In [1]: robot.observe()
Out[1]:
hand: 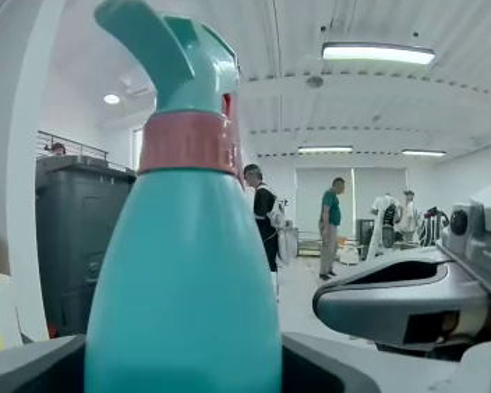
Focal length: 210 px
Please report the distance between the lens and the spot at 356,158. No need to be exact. 584 cm.
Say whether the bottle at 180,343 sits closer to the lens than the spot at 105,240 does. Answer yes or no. Yes.
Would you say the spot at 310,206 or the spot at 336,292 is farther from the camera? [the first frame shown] The spot at 310,206.
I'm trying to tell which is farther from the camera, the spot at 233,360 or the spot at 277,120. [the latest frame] The spot at 277,120.
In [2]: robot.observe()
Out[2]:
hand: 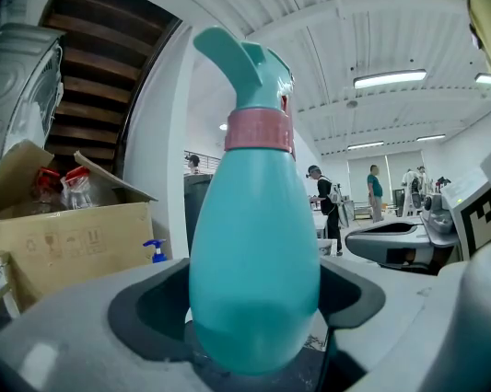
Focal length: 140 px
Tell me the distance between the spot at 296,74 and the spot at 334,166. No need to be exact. 449 cm.
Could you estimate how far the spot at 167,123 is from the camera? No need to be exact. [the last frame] 67 cm.
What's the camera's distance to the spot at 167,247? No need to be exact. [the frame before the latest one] 6 cm.
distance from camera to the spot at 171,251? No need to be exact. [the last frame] 64 cm.
